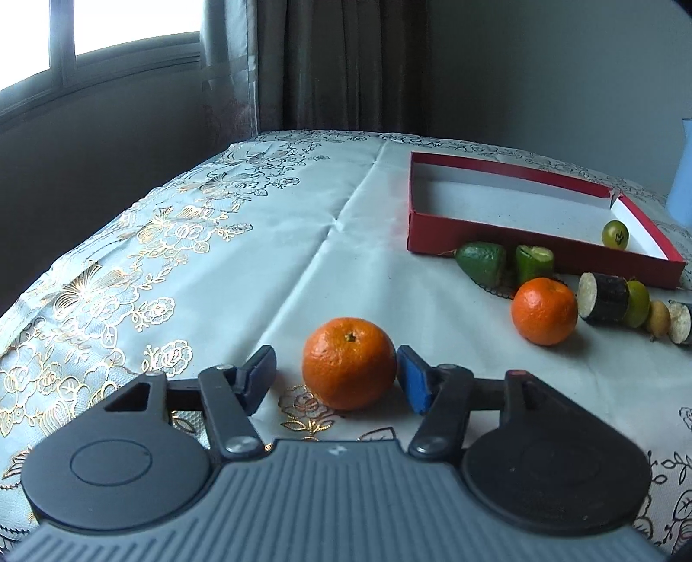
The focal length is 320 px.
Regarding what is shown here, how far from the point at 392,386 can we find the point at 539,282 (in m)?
0.110

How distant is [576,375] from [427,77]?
1.319 m

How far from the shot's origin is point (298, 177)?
1.306 ft

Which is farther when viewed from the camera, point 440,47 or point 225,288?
point 440,47

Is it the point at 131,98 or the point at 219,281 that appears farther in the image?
the point at 131,98

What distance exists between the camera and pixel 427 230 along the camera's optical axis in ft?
0.770

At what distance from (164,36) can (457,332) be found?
0.881 meters

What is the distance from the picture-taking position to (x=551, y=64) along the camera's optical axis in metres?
0.784

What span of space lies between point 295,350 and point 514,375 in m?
0.116

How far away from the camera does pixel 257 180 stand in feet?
1.287

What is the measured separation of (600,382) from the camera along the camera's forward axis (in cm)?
13.7

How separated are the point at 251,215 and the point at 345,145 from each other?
0.278 metres

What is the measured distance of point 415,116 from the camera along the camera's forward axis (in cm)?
120.0

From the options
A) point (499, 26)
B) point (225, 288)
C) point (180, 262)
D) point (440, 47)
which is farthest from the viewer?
point (440, 47)

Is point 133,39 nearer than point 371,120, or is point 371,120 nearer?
point 133,39

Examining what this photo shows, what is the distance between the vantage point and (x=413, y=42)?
1010mm

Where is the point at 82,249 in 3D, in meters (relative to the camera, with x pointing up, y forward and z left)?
(0.029, 0.277, 0.285)

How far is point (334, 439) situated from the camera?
0.128 metres

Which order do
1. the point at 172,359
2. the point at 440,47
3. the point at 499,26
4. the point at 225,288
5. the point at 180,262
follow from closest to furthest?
1. the point at 172,359
2. the point at 225,288
3. the point at 180,262
4. the point at 499,26
5. the point at 440,47

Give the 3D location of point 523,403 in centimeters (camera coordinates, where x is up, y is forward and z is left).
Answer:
(-3.5, 7.2, -5.1)

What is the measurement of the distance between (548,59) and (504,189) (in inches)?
37.90

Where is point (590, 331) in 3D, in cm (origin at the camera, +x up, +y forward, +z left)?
(-4.0, 17.4, -17.8)

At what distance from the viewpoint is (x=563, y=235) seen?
0.275 meters
